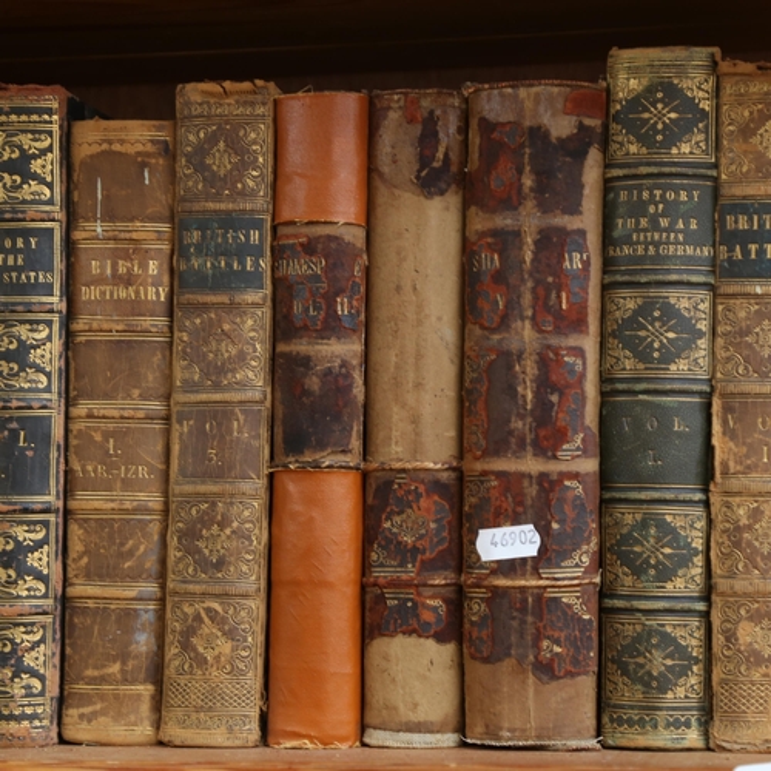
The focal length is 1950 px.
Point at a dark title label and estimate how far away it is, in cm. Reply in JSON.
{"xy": [660, 224], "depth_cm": 79.3}
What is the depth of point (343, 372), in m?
0.800
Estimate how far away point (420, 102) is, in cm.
80.8
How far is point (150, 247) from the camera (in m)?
0.816
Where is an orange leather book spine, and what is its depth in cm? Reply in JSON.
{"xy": [318, 421], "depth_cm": 79.9}
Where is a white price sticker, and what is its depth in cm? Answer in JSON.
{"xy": [508, 543], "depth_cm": 78.5}
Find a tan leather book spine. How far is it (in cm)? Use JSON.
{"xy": [532, 410], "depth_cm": 78.7}
